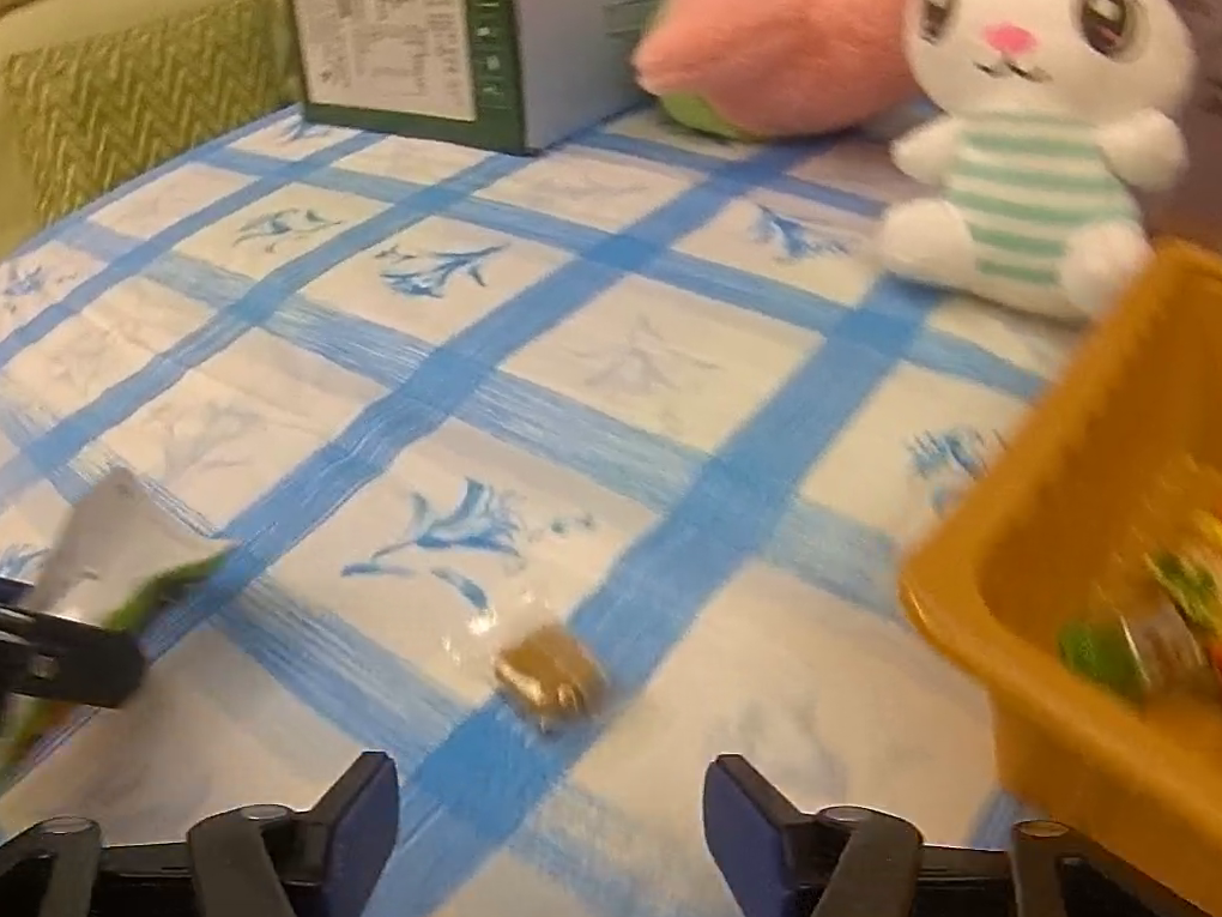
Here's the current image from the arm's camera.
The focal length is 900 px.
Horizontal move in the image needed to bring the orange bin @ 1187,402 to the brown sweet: left.
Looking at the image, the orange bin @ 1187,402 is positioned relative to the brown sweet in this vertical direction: up.
